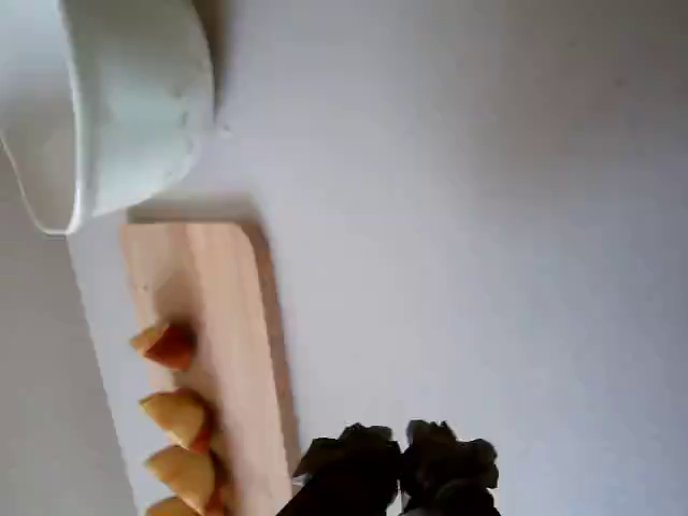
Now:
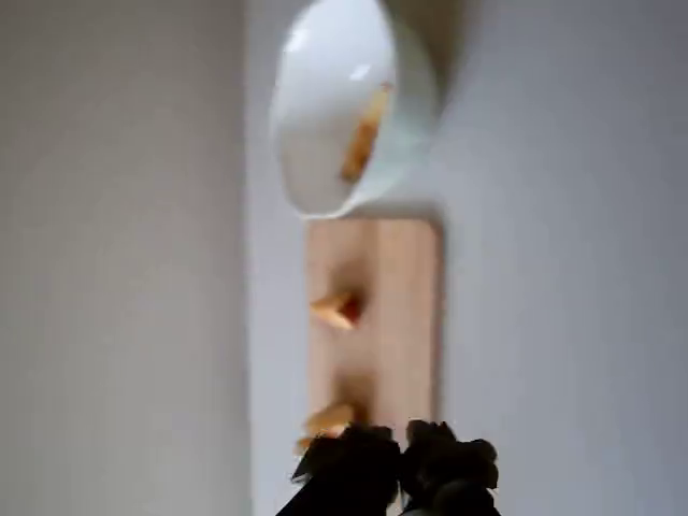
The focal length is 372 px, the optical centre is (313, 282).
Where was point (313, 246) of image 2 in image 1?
[131, 259]
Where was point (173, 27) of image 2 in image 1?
out of view
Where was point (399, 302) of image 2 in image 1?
[228, 330]
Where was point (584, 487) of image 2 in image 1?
out of view
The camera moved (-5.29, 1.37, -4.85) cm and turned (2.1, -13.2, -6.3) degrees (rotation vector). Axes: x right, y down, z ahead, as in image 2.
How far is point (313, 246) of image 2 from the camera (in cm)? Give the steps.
Match in image 1: (131, 259)
Lens distortion: small
With the camera's turn undone = (131, 259) rotated by (-2.1, 13.2, 6.3) degrees = (231, 260)
Disparity in x = 231 - 313 = -82 px
Pixels from centre = 231 - 313 = -82 px
Depth = (focal length · move right - pixels from centre · move ahead) / disparity = (372 · (-5.29) - (-82) · (-4.85)) / (-82) = (-1967.88 - 397.7) / (-82) = -2365.58 / (-82) = 28.8 cm
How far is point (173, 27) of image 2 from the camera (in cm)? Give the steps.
Match in image 1: out of view, so can't triangulate
Depth by eye ≈ 35.3 cm
